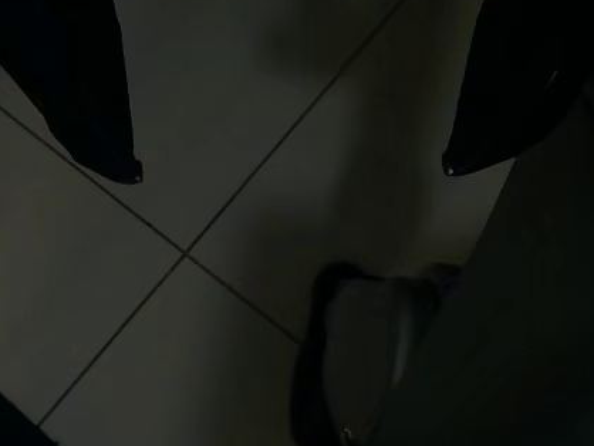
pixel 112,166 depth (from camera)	4.2 in
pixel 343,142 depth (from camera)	26.0 in
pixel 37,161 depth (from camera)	25.0 in
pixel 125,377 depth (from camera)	22.3 in
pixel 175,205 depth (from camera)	24.7 in
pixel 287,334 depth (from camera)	23.2 in
